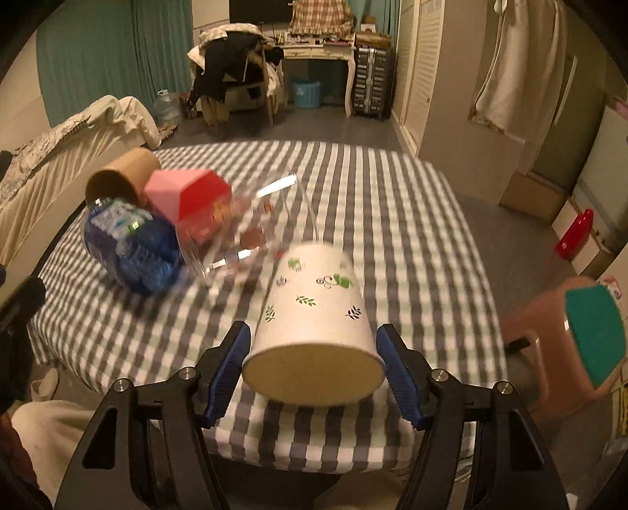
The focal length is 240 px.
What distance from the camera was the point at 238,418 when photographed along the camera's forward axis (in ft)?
0.405

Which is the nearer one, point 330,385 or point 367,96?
point 330,385

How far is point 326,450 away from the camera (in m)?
0.113

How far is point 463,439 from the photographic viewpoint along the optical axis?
0.355 ft

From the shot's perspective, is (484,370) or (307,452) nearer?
(307,452)

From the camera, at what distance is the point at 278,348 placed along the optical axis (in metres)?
0.085

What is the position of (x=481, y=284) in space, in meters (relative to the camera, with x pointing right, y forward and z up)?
(0.159, 0.189, -0.020)

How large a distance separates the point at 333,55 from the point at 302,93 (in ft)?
1.819

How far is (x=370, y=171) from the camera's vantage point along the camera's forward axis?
30.2 cm

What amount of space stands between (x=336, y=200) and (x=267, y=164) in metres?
0.122

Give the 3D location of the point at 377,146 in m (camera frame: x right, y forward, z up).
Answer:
(0.446, 1.512, 0.817)

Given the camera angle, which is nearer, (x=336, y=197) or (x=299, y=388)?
(x=299, y=388)

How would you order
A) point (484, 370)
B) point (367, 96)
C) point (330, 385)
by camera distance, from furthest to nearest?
1. point (367, 96)
2. point (484, 370)
3. point (330, 385)

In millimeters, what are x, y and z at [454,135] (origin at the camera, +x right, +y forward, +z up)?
(688, 921, 623)

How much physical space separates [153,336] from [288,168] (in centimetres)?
25.2

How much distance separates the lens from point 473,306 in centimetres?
17.5

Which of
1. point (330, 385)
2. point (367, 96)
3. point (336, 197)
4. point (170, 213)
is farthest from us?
point (367, 96)

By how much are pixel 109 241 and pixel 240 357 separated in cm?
14.2

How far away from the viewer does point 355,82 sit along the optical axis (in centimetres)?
165.8

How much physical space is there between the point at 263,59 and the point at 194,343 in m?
1.872

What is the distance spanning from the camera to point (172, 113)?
187.4cm

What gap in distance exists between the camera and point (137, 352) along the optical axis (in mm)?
143

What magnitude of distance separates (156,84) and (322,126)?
8.568ft
